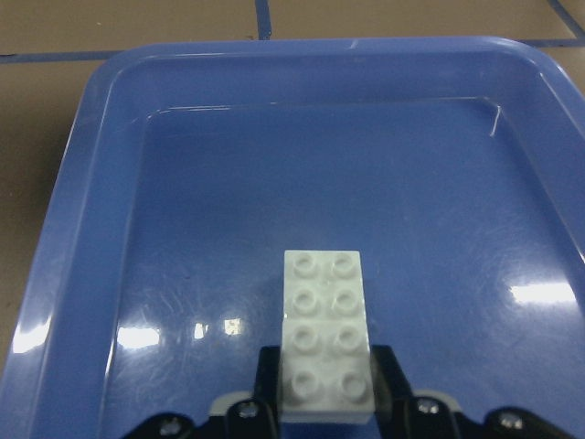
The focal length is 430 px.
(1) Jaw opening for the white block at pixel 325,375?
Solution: My estimate is 3.1 centimeters.
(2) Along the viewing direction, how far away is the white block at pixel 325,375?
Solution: 14.8 centimeters, roughly.
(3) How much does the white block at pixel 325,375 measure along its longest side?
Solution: 6.5 centimeters, roughly.
